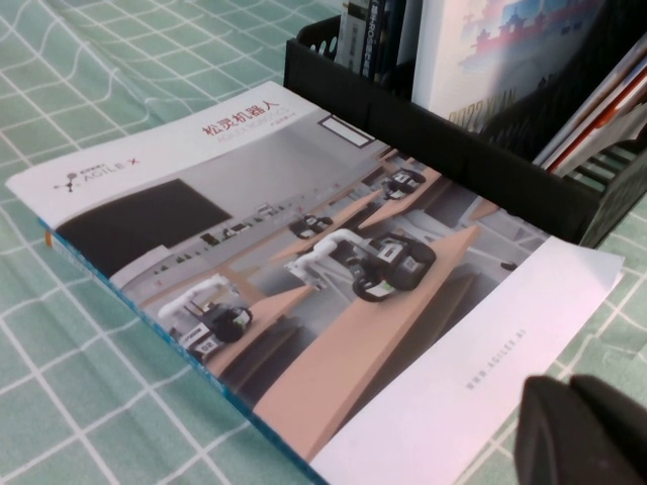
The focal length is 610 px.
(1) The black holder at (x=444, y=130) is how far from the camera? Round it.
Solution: roughly 37 cm
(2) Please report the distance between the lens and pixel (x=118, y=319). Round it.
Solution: roughly 33 cm
